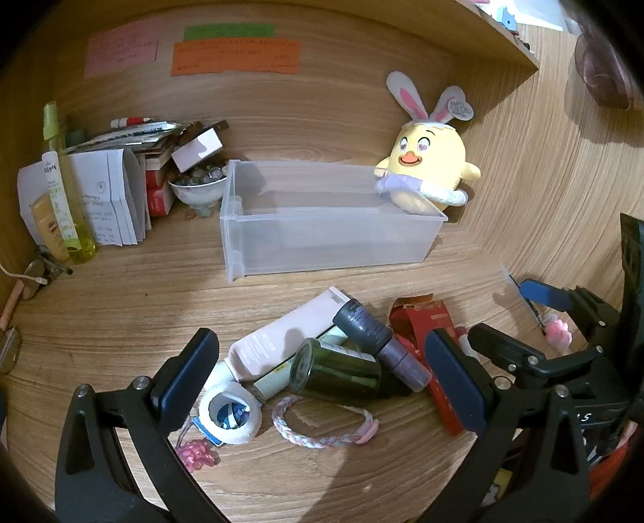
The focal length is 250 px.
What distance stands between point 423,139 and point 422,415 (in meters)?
0.39

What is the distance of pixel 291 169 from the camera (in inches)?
13.48

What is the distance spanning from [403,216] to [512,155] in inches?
10.61

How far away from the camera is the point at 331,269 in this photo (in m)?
0.28

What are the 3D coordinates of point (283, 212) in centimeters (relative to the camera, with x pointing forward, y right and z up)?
(37.1, -5.8, 7.3)

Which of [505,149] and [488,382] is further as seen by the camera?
[505,149]

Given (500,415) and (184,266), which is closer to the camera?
(500,415)

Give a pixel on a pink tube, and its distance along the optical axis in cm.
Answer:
(282,334), 18.6 cm

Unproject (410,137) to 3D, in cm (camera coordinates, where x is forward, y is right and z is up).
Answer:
(37.3, 15.4, 21.2)

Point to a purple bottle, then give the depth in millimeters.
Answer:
(382, 342), 168 millimeters

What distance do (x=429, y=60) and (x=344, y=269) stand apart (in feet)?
1.51

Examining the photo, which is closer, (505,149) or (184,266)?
(184,266)

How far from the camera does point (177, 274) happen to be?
241 millimetres

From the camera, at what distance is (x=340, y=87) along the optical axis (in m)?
0.36

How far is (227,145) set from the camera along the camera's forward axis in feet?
1.21

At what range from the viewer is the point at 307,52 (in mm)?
301

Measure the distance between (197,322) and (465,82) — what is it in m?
0.59

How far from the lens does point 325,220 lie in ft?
0.76

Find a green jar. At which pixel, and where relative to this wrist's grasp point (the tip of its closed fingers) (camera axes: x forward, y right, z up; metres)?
(338, 370), offset (0.010, 0.011, -0.033)

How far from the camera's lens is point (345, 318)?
18.0 cm
